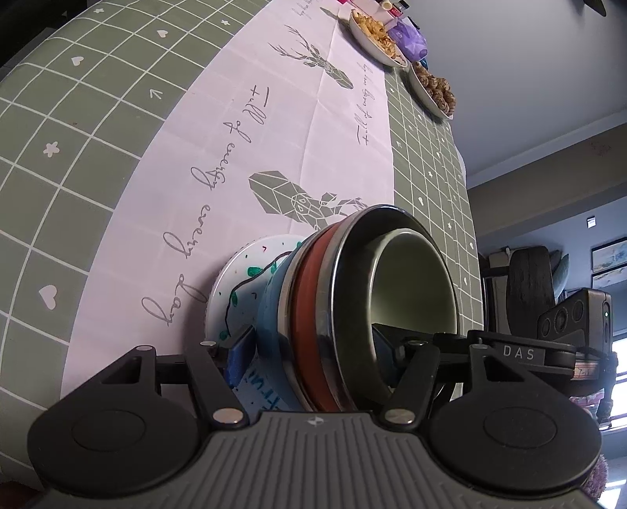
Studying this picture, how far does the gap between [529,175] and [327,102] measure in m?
2.71

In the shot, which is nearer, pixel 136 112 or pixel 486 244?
pixel 136 112

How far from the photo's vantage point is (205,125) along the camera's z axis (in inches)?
9.06

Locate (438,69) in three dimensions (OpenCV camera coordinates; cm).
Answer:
(51.7, -80.3, 94.7)

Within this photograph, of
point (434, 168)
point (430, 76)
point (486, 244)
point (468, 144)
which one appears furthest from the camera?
point (486, 244)

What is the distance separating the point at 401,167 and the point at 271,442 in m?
0.46

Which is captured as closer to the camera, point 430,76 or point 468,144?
point 430,76

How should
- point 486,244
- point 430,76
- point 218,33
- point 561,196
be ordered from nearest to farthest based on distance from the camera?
point 218,33, point 430,76, point 561,196, point 486,244

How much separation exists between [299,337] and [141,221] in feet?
0.47

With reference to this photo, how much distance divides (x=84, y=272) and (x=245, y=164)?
0.17m

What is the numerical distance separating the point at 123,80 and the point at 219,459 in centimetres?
28.8

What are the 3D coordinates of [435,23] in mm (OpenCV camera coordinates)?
(455, -896, 753)

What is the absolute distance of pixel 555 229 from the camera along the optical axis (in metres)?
1.93

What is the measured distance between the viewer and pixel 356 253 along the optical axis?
0.14 meters

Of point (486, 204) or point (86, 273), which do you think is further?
point (486, 204)

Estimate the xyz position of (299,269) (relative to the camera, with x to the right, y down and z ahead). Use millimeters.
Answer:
(-7, 4, 135)

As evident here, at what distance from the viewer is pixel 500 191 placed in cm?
234.1

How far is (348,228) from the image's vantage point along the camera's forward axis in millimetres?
133

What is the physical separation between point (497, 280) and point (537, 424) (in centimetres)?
290.0

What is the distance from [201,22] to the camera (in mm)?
254

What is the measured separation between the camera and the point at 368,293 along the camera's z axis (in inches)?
4.81

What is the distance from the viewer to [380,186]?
38.2 cm

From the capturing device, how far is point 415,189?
451 mm
